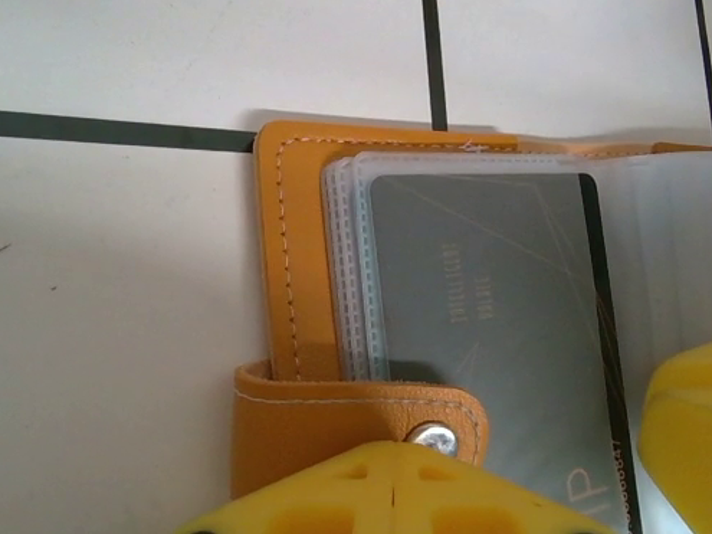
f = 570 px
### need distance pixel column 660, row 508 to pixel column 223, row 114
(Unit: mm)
Looks like 121 mm.

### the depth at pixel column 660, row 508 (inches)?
Around 4.7 in.

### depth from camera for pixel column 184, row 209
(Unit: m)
The camera is 0.097 m from pixel column 184, row 209.

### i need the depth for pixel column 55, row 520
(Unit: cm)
Close to 8.4 cm.

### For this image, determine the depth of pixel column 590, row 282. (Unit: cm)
It's about 11.6 cm away.

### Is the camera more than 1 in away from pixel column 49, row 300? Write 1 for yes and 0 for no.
1

